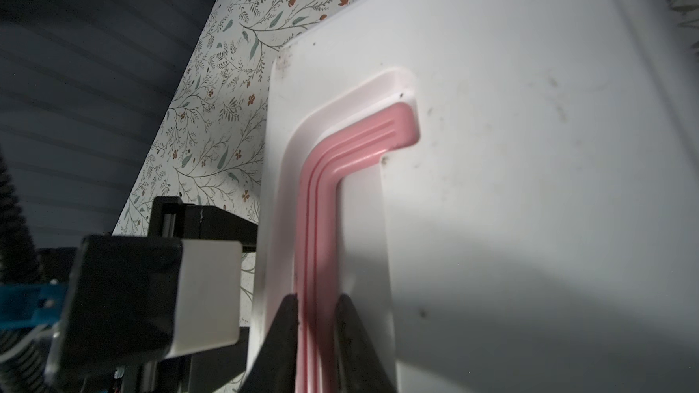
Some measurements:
Q1. In the left-right direction, how far is the pink plastic handle from the fingers in centimetres? Reply in plain English.
A1. About 1.6 cm right, I think.

Q2. Camera frame question: should the TCP go up or down to point at the pink plastic handle? Reply in plain English.
A2. The gripper should go up.

